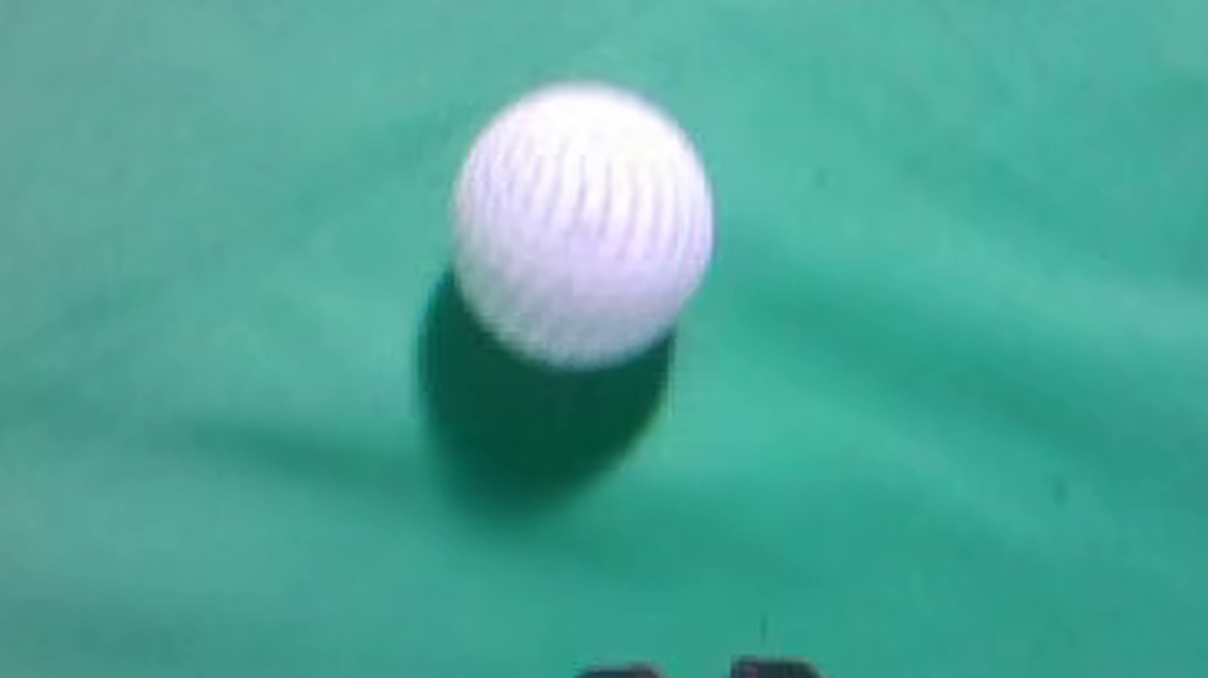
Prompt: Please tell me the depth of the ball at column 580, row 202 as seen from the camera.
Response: 22.9 cm

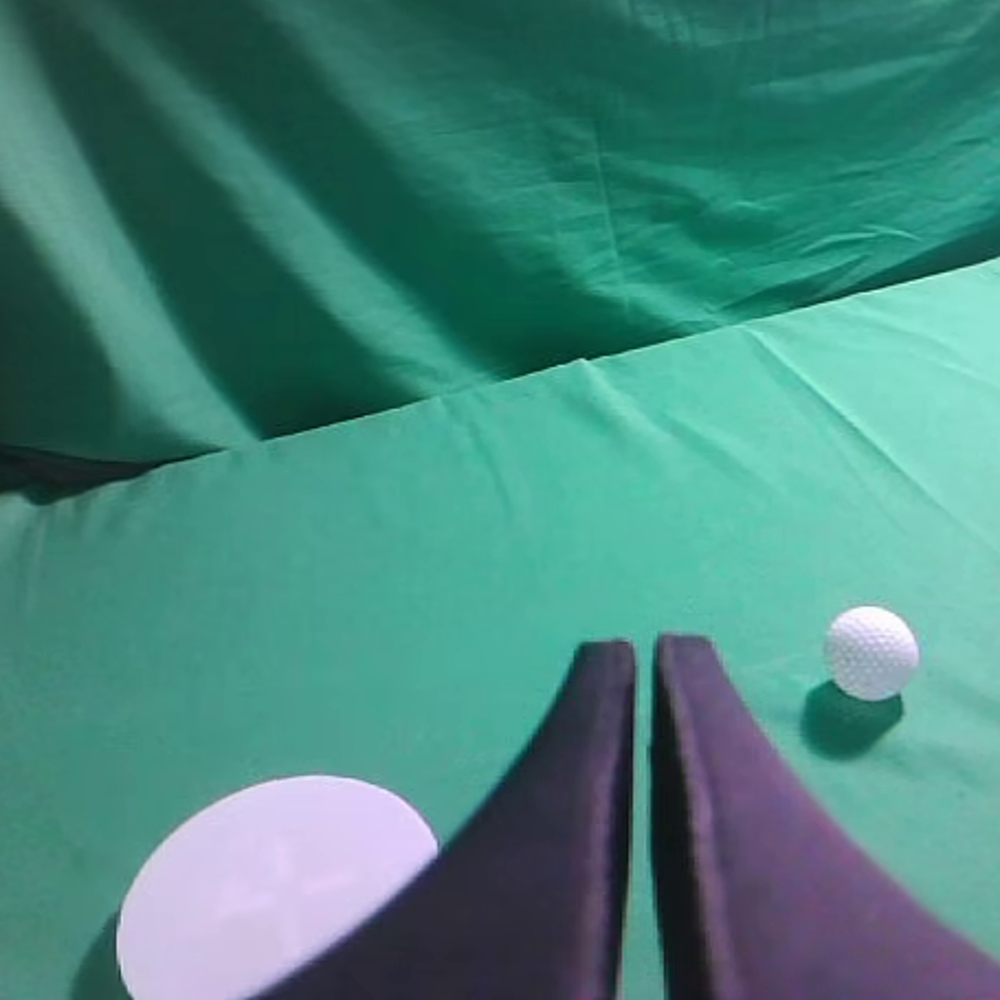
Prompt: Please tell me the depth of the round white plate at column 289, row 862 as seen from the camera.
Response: 43.0 cm

